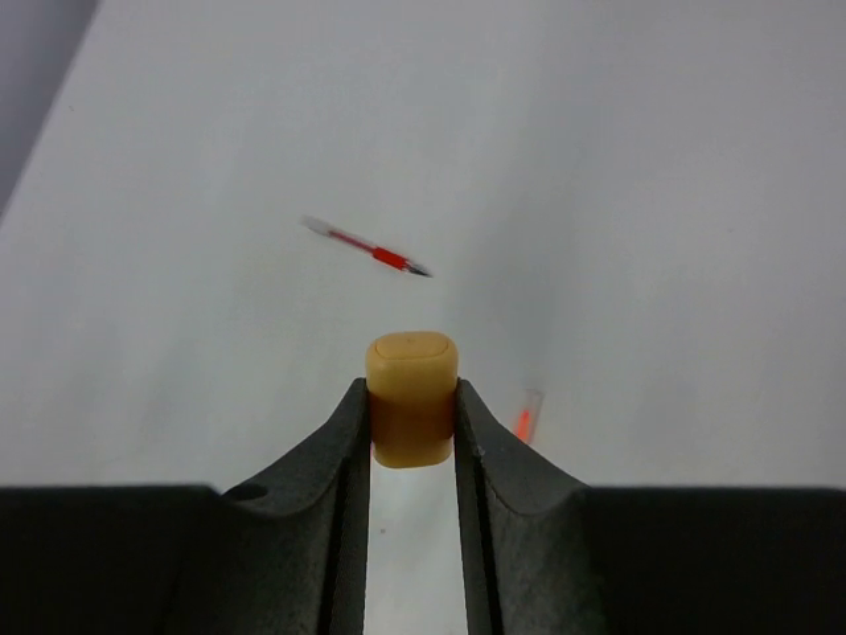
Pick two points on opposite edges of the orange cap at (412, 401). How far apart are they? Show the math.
Physical size ≈ 3.7 cm
Edges: (412, 331), (412, 467)
Size in pixels = 467 − 331 = 136 px
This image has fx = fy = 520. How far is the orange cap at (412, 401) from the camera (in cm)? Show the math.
Depth = focal length × physical size ÷ size in pixels = 520 × 3.7 ÷ 136 = 14.1 cm
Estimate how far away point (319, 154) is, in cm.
48.1
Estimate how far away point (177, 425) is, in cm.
45.6
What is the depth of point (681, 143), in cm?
39.2
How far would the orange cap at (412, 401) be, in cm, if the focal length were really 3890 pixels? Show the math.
Depth = focal length × physical size ÷ size in pixels = 3890 × 3.7 ÷ 136 = 105.8 cm
